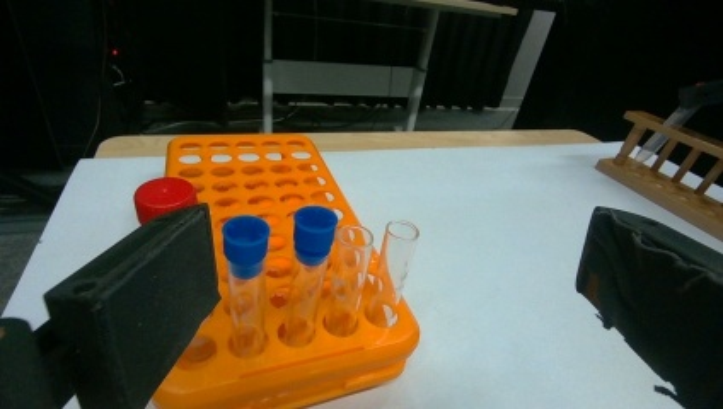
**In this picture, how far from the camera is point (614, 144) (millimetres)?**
628 mm

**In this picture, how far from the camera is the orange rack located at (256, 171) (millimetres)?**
303 mm

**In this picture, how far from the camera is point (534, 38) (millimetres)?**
2510 mm

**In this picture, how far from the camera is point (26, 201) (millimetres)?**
1188 mm

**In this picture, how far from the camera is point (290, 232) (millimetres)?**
240 mm

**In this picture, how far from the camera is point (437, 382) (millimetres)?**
218 mm

